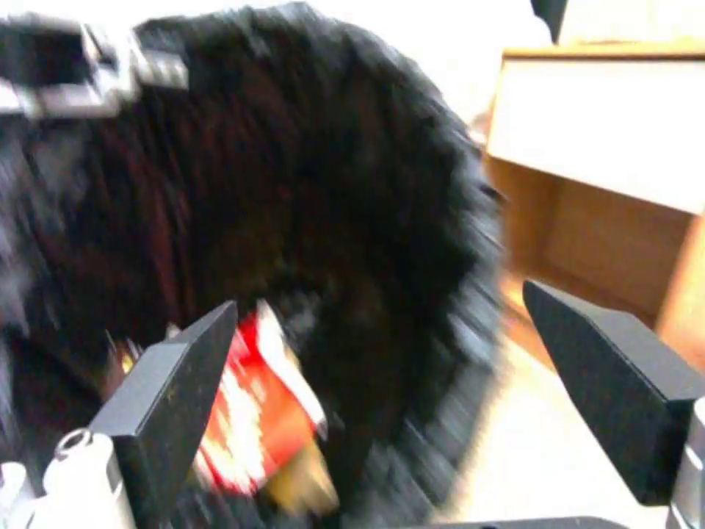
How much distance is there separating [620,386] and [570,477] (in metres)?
0.51

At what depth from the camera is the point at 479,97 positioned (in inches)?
28.85

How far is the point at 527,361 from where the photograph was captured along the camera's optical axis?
2.333 ft

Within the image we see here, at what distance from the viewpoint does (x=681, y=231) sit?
76.3cm

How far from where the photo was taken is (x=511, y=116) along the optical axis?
0.73 meters

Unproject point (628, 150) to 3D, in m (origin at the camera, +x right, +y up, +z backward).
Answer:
(0.428, 0.127, -0.556)

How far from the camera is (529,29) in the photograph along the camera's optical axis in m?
0.87

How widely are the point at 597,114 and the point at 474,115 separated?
23.6cm

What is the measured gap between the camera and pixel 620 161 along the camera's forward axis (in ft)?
1.86

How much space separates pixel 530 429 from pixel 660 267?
1.658ft

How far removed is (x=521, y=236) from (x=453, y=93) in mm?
353

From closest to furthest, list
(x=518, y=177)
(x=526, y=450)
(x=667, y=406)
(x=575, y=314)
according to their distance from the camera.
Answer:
(x=667, y=406) < (x=575, y=314) < (x=526, y=450) < (x=518, y=177)

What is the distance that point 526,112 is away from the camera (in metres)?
0.70

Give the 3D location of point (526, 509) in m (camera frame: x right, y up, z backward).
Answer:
(0.217, -0.234, -0.449)

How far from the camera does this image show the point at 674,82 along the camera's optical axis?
50.5cm

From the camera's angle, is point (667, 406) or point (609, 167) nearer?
point (667, 406)

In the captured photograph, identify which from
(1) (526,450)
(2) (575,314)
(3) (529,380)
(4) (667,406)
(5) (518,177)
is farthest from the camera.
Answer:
(5) (518,177)

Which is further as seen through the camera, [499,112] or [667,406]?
[499,112]

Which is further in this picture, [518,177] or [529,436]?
[518,177]

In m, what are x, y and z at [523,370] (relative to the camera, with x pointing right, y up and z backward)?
(0.326, -0.158, -0.686)

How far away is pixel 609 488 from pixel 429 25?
61.0cm

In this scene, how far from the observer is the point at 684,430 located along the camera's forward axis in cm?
7.2

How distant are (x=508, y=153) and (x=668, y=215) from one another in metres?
0.38
